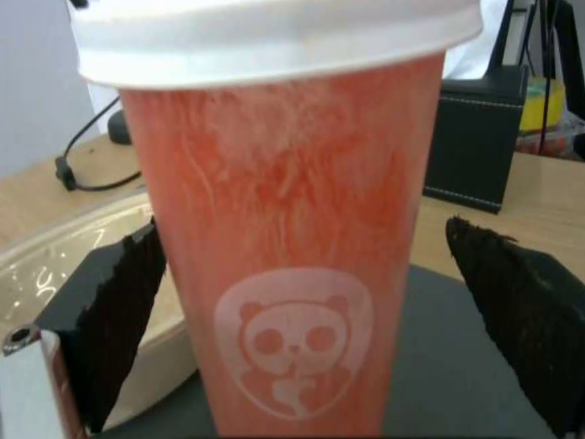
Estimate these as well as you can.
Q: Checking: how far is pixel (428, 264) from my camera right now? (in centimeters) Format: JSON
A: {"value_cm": 29.4}
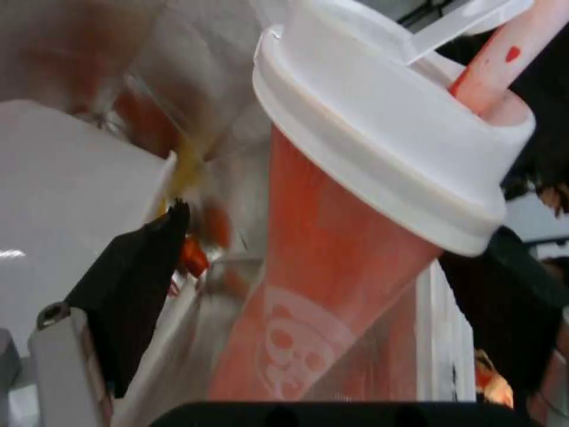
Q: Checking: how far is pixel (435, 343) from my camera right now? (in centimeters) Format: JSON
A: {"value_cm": 18.4}
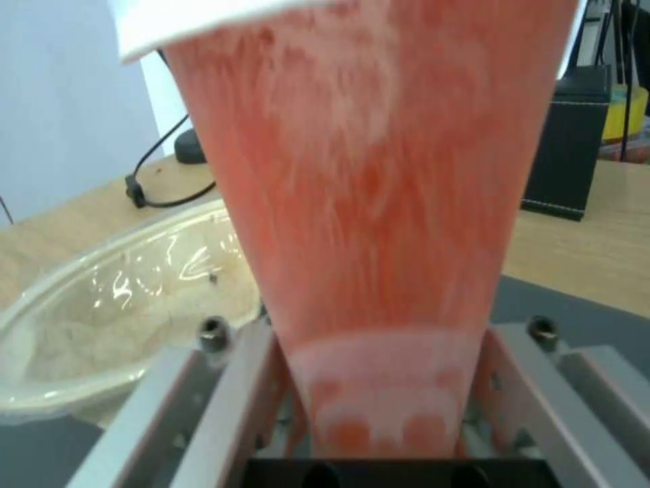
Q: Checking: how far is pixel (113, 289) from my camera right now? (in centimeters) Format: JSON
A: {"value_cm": 21.8}
